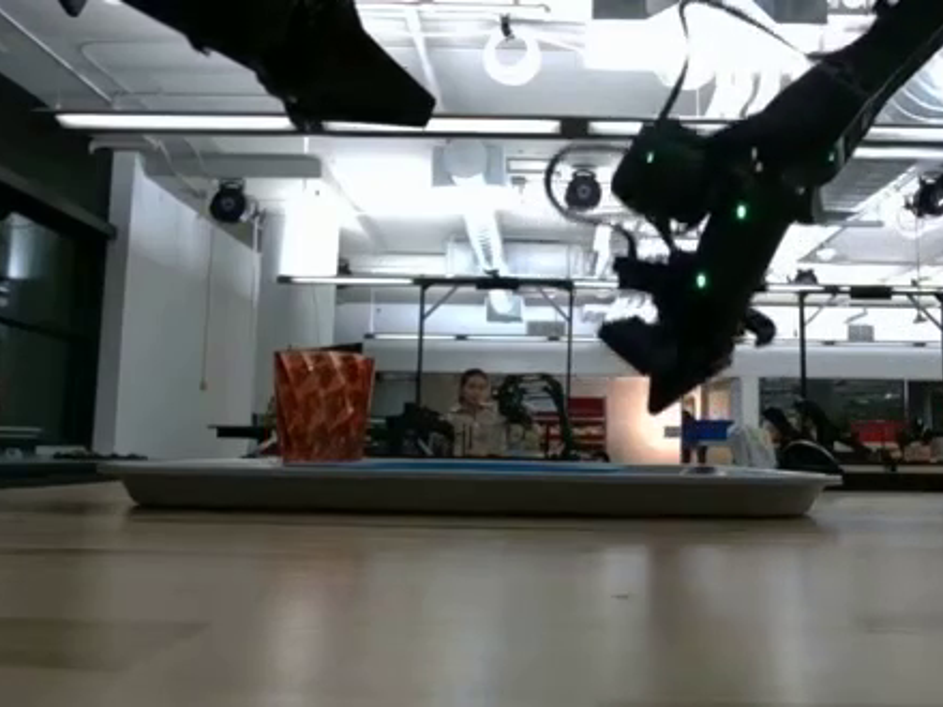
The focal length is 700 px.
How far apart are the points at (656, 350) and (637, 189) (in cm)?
13.4
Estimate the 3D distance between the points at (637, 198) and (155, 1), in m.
0.34
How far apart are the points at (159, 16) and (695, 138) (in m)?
0.36
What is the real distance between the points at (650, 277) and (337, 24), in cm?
28.8
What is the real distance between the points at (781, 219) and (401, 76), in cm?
27.3
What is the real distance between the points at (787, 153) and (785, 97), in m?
0.04
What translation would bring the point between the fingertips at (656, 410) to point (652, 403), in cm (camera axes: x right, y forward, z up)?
-0.5, -0.6, 0.6
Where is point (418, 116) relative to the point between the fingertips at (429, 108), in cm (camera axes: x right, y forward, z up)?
-0.9, 1.0, -0.2
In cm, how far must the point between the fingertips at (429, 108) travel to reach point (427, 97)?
1.7
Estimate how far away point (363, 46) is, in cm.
41.3
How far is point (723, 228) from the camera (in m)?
0.51
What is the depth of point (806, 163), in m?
0.49
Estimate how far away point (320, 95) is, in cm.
45.2
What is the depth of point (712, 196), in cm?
53.6
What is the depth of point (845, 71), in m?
0.48
